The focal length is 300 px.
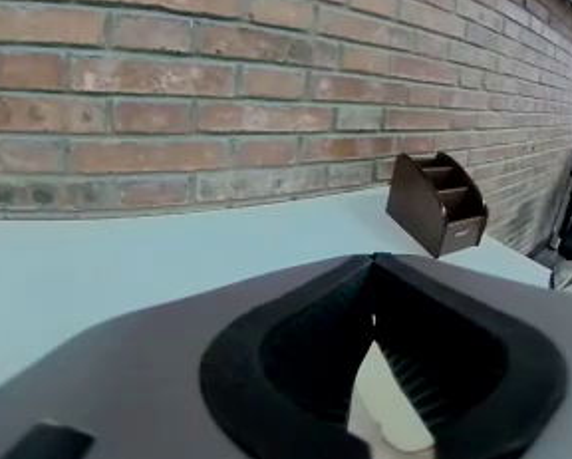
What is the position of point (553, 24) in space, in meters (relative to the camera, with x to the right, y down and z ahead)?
(0.965, -0.688, 0.623)

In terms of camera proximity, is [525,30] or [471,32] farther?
[525,30]

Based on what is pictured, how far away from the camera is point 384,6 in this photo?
1.380 feet

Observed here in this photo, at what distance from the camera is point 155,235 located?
0.452 m

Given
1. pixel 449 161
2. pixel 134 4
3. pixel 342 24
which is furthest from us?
pixel 449 161

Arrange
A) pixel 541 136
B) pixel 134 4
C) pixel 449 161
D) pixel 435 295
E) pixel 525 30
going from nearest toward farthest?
pixel 435 295
pixel 134 4
pixel 449 161
pixel 525 30
pixel 541 136

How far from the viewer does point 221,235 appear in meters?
0.470

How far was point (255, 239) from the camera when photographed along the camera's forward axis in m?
0.469

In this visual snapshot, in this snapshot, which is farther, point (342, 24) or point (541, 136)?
point (541, 136)

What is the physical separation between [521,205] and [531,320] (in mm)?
1422

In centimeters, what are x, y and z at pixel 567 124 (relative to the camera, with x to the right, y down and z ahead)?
(138.6, -42.1, 101.0)

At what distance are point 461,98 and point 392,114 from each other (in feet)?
0.814

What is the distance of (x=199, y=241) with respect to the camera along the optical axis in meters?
0.453

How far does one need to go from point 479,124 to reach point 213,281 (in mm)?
779

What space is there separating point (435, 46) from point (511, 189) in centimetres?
77.6

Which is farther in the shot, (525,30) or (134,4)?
(525,30)

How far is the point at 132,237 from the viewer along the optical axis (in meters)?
0.441

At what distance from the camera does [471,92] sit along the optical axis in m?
0.619

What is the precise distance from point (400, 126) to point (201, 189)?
1.365ft

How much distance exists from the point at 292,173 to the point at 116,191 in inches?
11.28

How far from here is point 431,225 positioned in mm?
428

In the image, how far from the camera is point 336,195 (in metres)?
0.602

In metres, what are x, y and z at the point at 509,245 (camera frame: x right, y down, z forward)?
(1.027, 0.148, 1.214)
